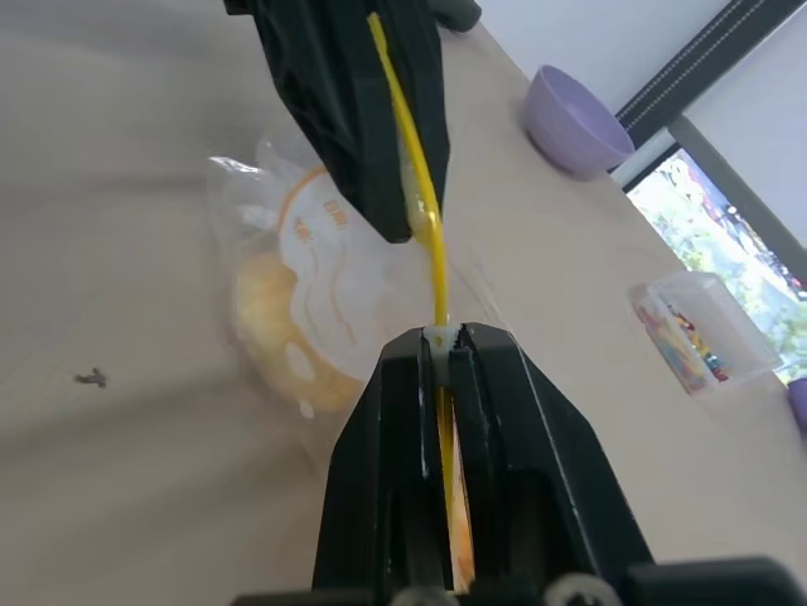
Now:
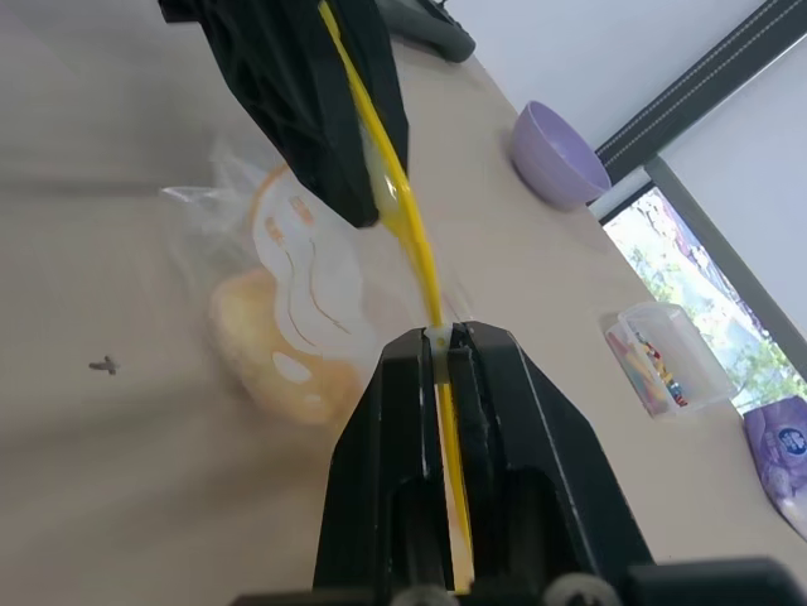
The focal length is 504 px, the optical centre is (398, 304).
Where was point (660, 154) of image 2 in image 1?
[684, 114]
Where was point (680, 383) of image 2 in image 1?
[718, 355]
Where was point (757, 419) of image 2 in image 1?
[803, 390]
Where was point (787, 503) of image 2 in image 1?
out of view
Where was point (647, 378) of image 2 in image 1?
[682, 352]
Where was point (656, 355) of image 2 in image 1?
[690, 327]
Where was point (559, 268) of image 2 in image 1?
[582, 241]
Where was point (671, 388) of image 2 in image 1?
[708, 361]
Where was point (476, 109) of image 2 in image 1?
[486, 79]
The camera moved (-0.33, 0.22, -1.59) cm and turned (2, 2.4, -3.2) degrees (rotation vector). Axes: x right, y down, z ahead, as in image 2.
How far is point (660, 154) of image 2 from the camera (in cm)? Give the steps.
In image 1: (684, 114)
Lens distortion: small
Without the rotation = (684, 114) rotated by (-2, -2.4, 3.2) degrees = (663, 153)
Shift in x = 663 - 660 = 3 px, too small to triangulate
Depth ≈ 80.3 cm
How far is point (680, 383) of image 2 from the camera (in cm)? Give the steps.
In image 1: (718, 355)
Lens distortion: small
Without the rotation = (718, 355) rotated by (-2, -2.4, 3.2) degrees = (687, 388)
Shift in x = 687 - 680 = 7 px, too small to triangulate
Depth ≈ 42.2 cm
